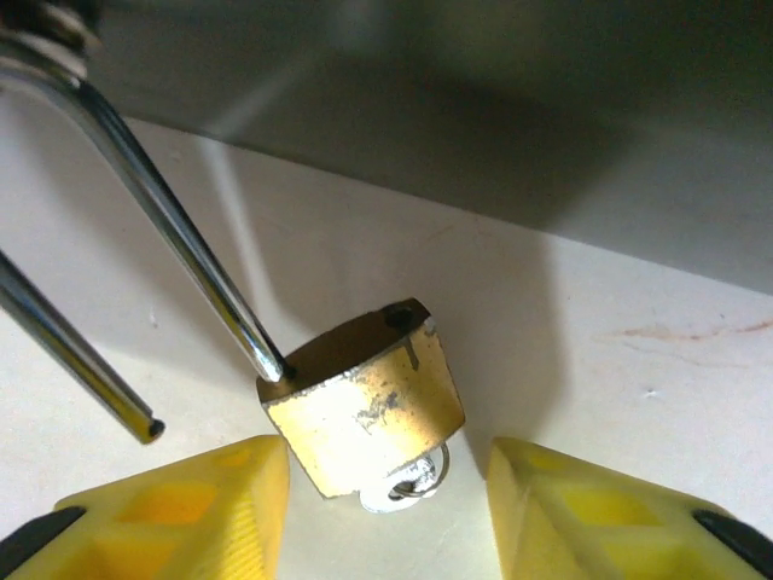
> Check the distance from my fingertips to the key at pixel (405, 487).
0.6 centimetres.
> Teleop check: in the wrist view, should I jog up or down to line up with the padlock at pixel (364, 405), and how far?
Up 2.4 centimetres.
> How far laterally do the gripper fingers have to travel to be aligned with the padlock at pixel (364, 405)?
Left 0.4 centimetres.
